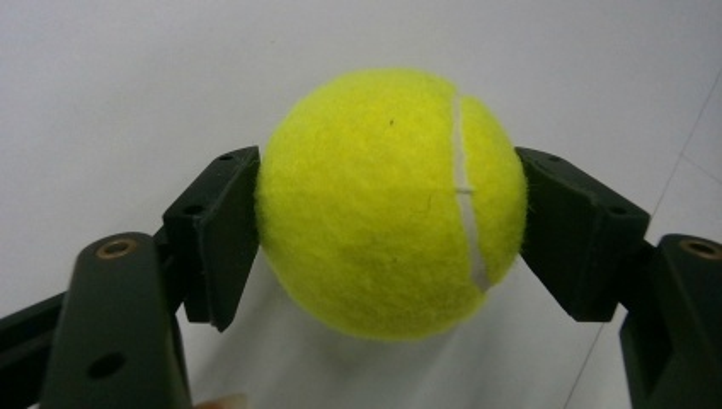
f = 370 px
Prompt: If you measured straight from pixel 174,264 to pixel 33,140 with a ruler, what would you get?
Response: 0.094 m

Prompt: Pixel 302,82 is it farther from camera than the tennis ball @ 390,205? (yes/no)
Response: Yes

